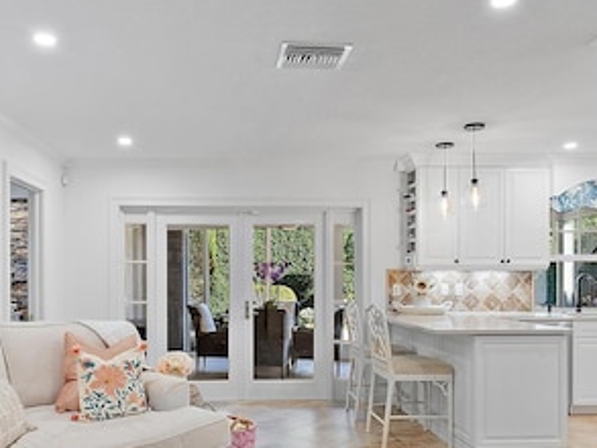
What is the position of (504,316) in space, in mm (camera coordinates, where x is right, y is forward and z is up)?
(1818, 5518, -851)

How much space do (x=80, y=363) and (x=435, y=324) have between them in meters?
2.66

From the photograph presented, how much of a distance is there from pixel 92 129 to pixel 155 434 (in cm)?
264

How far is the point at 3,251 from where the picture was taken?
3991 mm

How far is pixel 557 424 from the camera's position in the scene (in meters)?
4.07

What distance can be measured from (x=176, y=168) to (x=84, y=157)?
85cm

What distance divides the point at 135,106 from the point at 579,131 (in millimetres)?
3417

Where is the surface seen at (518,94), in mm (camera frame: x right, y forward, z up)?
(1351, 4036, 781)

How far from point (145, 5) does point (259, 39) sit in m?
0.61

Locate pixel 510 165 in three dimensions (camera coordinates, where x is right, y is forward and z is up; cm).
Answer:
(188, 574, 49)

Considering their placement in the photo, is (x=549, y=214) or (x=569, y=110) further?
(x=549, y=214)

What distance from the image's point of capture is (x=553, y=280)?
6.05 meters

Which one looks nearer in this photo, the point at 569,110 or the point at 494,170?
the point at 569,110

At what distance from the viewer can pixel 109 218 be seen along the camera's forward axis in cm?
563

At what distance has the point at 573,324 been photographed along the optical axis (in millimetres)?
5434

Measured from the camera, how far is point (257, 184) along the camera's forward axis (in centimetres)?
585

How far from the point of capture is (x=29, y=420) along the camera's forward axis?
2.90 metres

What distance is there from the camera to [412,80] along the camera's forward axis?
12.1 feet

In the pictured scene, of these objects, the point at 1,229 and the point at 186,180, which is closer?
the point at 1,229

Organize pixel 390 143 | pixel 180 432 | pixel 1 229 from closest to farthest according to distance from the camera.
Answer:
pixel 180 432 < pixel 1 229 < pixel 390 143

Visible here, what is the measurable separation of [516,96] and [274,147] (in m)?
2.00

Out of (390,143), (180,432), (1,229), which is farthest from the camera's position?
(390,143)

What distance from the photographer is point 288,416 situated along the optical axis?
5217 mm
